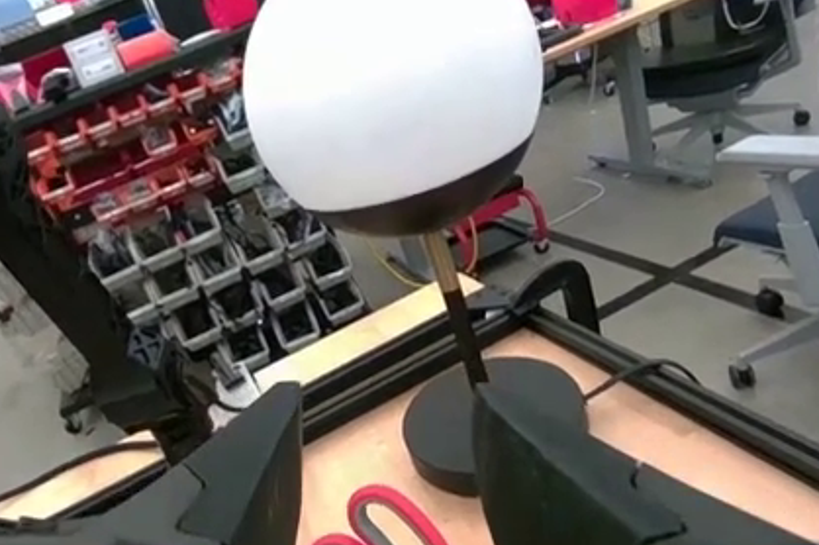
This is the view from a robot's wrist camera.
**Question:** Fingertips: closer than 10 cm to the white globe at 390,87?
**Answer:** No

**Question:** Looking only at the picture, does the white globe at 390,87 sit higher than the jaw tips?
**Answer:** Yes

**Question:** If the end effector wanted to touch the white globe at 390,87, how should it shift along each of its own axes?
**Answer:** Right by 2.8 cm, then up by 4.2 cm, then forward by 28.3 cm

